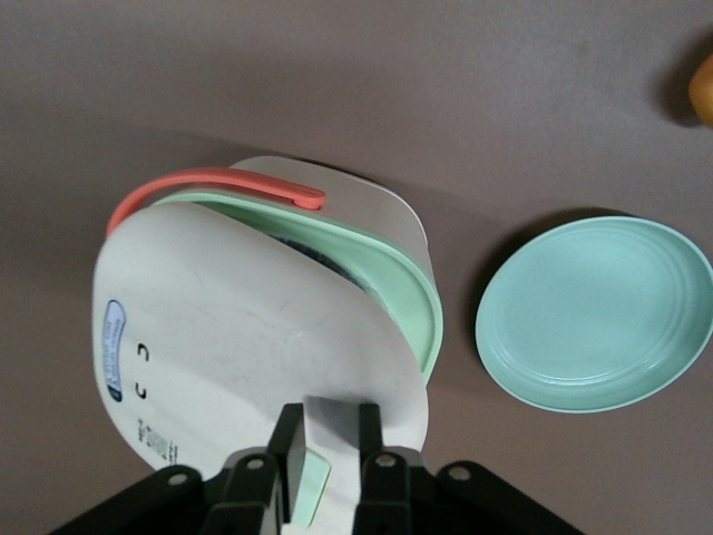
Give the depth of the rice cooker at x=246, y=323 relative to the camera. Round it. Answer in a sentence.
The z-distance from the camera to the rice cooker at x=246, y=323 is 7 in.

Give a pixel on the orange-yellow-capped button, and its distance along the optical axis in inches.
The camera can't see the orange-yellow-capped button from here.

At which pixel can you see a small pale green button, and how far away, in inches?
x=313, y=490, 6 in

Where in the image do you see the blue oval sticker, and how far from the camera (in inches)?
x=113, y=348, 8 in

